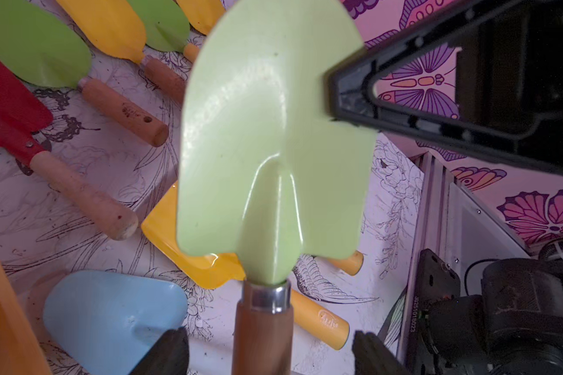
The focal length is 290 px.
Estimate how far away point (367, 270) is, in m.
0.345
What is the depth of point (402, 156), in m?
0.489
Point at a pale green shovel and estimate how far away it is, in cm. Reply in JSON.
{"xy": [272, 164], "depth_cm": 9.6}
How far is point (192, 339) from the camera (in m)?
0.215
